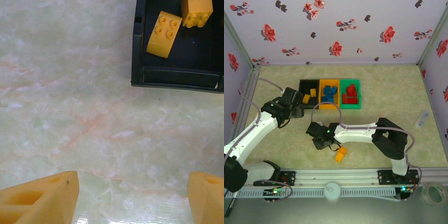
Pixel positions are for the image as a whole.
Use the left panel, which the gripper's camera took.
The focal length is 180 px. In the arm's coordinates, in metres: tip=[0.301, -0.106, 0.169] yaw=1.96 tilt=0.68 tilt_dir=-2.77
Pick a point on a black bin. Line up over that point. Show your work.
Black bin: at (182, 77)
Where the gripper would land: (132, 153)
Gap right in the picture ≈ 0.059 m
Gap up in the picture ≈ 0.092 m
Picture right, in the arm's axes = (cos(yaw), sin(yaw)) = (cos(1.96), sin(1.96)) = (-0.379, 0.925)
Picture up, in the arm's axes = (-sin(yaw), cos(yaw)) = (-0.925, -0.379)
Move = gap right × picture right + gap up × picture up = 0.059 × (-0.379, 0.925) + 0.092 × (-0.925, -0.379) = (-0.107, 0.020) m
New position = tip + move = (0.301, -0.106) + (-0.107, 0.020) = (0.194, -0.086) m
Length of the move = √((-0.107)² + 0.020²) = 0.109 m
Lined up before moving (within 0.02 m)? 0.109 ≥ 0.02, so no
